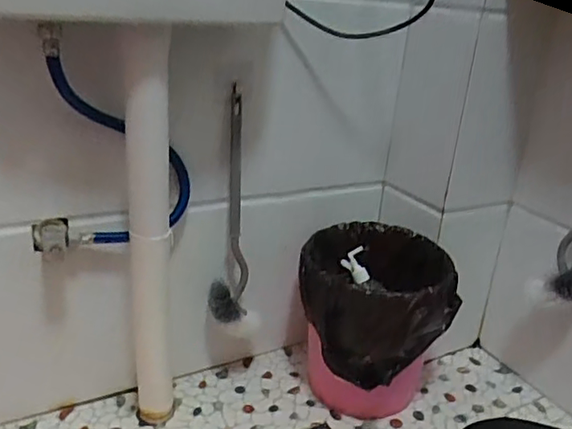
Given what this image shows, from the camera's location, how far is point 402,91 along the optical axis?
3.291ft

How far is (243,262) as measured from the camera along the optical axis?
93.2 cm

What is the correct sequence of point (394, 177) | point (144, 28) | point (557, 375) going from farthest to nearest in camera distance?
point (394, 177) > point (557, 375) > point (144, 28)

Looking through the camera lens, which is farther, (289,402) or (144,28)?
(289,402)

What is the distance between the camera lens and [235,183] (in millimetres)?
897

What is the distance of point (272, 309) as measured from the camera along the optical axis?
0.97 metres

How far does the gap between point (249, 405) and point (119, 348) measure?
0.22 meters

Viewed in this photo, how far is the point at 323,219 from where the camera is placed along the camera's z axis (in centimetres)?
101.2

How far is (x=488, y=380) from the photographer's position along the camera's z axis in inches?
40.08

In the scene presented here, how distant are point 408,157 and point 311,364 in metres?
0.43

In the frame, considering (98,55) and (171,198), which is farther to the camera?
(171,198)

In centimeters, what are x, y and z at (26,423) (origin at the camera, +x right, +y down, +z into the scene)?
(-37.0, 29.8, 83.7)

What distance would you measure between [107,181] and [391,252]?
18.96 inches

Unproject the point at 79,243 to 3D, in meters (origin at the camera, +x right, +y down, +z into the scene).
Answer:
(-0.270, 0.038, 0.768)

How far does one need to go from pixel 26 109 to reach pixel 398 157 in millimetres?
665

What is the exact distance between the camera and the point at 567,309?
0.89 m

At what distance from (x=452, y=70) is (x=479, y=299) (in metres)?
0.42

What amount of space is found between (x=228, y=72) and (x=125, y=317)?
388 mm

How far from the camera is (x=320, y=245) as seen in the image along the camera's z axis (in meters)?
0.98

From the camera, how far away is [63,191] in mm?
760

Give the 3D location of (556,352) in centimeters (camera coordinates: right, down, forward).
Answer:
(43.0, 21.9, 91.5)

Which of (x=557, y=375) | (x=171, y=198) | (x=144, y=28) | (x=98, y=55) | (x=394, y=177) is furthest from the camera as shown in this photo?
(x=394, y=177)

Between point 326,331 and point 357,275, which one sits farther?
point 357,275
